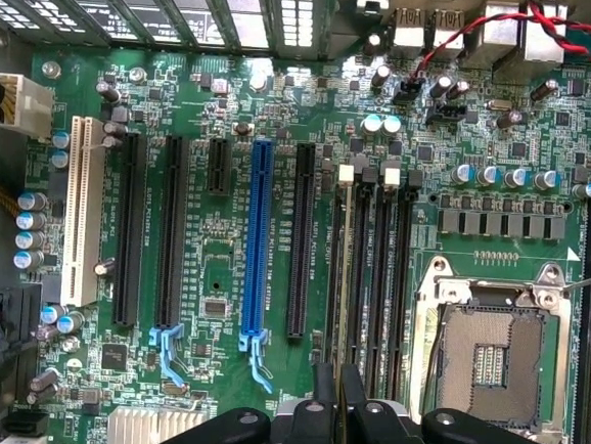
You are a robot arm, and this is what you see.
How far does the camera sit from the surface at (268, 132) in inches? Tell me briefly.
It's 7.8 inches away.

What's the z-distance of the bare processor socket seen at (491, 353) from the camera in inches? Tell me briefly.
7.6 inches, roughly.

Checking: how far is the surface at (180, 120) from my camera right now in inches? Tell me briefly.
That's 7.8 inches.

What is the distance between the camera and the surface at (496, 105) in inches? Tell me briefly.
I'd say 7.7 inches.

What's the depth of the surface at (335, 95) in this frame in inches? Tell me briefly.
The depth is 7.8 inches.

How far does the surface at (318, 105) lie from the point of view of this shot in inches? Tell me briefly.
About 7.8 inches.

